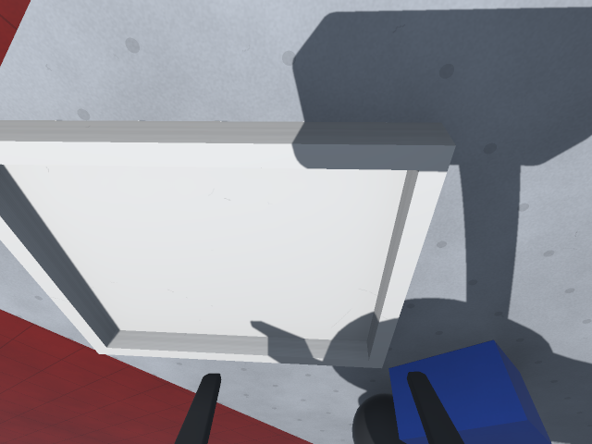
- camera-to-tray at (224, 232) distance: 0.109 metres
- farther object (the block at (471, 398) | pixel (144, 36)): the block at (471, 398)
- further back: pixel (110, 249) or the ball at (376, 421): the ball at (376, 421)
- the block at (471, 398) distance from the tray at (224, 232): 0.125 metres
- est. distance the ball at (376, 421) to pixel (387, 405): 0.010 metres
- more distant: pixel (387, 405) or pixel (221, 82): pixel (387, 405)
- measured depth of pixel (385, 207): 0.098 metres
- depth of pixel (350, 55): 0.074 metres
